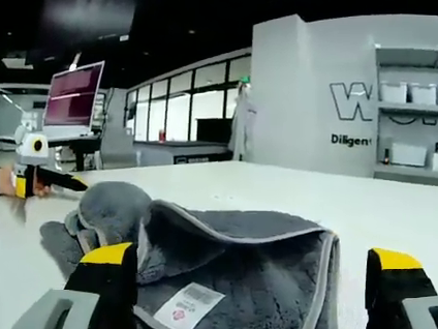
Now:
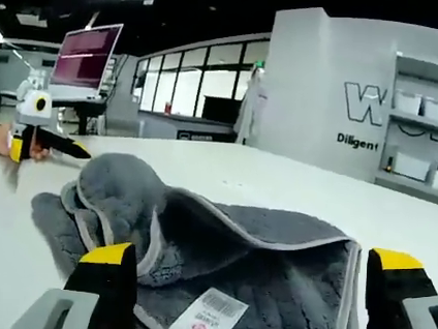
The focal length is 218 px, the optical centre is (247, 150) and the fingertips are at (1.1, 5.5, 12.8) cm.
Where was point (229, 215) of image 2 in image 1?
[200, 218]
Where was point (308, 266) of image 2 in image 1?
[284, 258]
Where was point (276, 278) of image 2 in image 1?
[251, 271]
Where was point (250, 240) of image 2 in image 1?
[217, 236]
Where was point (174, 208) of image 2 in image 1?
[157, 219]
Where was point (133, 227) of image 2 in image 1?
[125, 238]
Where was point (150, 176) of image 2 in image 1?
[140, 196]
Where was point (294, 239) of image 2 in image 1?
[264, 234]
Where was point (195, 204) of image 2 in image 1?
[171, 212]
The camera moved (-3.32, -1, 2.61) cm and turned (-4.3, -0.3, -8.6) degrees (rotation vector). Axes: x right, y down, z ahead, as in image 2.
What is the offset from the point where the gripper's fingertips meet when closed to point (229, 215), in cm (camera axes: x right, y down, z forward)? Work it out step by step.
Same point in image 1: (200, 218)
Lens distortion: too large to triangulate
Depth ≈ 16.6 cm
Right of the camera ≈ -1.4 cm
Down from the camera ≈ 5.1 cm
From the fingertips = (right, down, depth) - fingertips = (-1.4, 5.1, 16.6) - (1.1, 5.5, 12.8) = (-2.5, -0.4, 3.8) cm
Would the fingertips close on that exact spot? no
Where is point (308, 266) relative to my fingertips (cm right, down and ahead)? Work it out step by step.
Same point in image 1: (284, 258)
Lens distortion: too large to triangulate
Depth ≈ 17.1 cm
Right of the camera ≈ 5.5 cm
Down from the camera ≈ 10.5 cm
From the fingertips = (right, down, depth) - fingertips = (5.5, 10.5, 17.1) - (1.1, 5.5, 12.8) = (4.4, 5.0, 4.3) cm
Would the fingertips close on that exact spot? no
